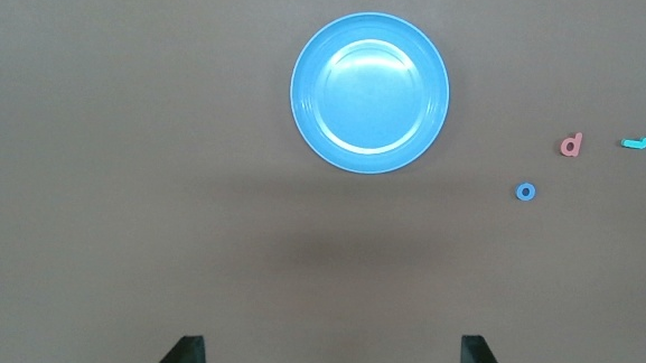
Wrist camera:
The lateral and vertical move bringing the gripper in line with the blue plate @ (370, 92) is 2.0 cm right and 14.1 cm up.
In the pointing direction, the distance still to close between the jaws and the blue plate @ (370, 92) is 40.9 cm.
